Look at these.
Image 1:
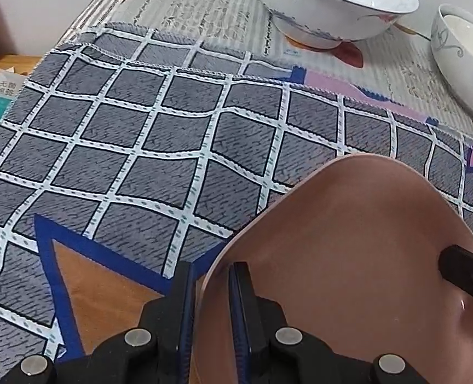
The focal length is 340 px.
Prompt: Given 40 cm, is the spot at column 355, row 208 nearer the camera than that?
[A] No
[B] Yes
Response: B

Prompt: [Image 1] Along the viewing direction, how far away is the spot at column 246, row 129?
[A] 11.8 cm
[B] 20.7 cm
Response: B

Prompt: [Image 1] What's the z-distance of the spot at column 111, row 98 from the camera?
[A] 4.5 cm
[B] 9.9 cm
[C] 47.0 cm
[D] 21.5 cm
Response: D

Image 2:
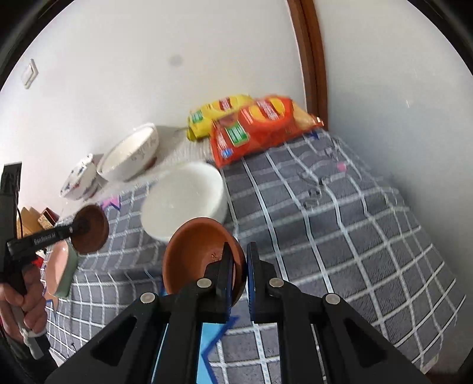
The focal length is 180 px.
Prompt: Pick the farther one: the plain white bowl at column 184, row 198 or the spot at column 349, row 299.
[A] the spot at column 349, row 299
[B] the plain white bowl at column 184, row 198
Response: B

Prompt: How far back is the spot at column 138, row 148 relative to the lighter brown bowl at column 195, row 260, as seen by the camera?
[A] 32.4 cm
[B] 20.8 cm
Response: B

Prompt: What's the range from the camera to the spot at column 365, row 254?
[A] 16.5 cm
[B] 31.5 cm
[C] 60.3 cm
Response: A

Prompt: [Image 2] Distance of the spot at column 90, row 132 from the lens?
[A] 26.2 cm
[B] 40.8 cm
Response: B

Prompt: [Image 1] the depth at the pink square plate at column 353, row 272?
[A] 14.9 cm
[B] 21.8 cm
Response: A

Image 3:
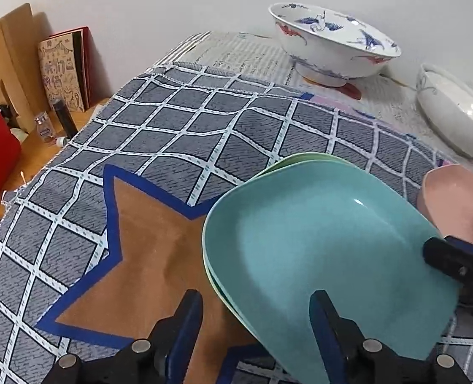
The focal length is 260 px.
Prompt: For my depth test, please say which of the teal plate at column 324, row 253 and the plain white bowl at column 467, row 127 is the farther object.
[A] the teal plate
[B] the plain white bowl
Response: B

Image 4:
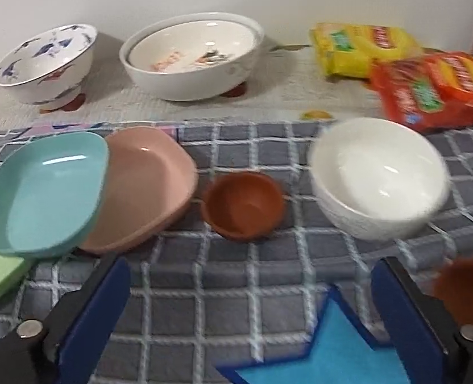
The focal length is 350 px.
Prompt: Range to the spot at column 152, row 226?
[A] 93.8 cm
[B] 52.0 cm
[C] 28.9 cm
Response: C

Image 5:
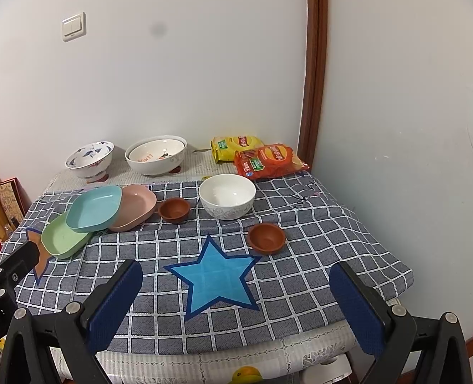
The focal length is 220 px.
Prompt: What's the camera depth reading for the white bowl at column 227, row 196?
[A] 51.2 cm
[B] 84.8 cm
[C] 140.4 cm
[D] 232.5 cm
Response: A

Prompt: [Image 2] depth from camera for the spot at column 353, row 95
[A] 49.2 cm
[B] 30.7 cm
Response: B

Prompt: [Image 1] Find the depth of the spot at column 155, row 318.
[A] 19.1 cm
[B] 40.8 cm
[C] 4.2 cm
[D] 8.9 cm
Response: D

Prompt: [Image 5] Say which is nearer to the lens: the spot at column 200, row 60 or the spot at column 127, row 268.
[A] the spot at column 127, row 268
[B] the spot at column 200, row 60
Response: A

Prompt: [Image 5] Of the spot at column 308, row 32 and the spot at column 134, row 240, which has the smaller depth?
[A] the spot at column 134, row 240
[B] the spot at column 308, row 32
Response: A

